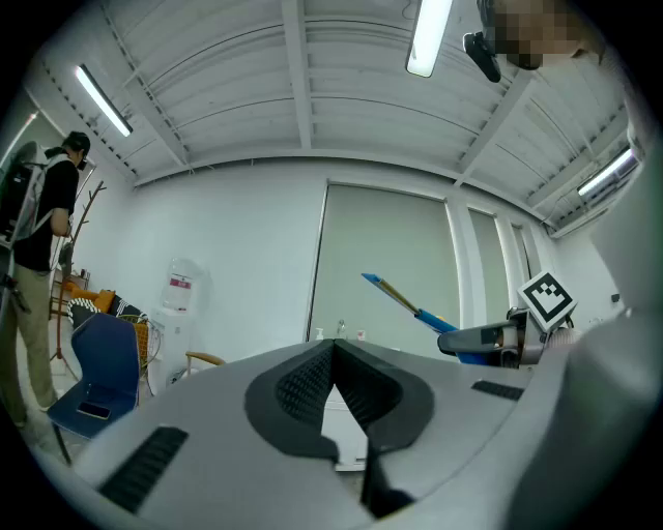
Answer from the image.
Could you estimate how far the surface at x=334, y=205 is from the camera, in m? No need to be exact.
1.65 metres
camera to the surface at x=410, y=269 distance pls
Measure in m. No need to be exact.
1.45 metres
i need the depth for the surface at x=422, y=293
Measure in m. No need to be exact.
1.39 metres
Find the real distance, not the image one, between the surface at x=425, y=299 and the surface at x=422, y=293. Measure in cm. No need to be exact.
7 centimetres
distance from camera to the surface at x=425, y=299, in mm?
1371 millimetres
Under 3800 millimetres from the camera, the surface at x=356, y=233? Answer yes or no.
yes
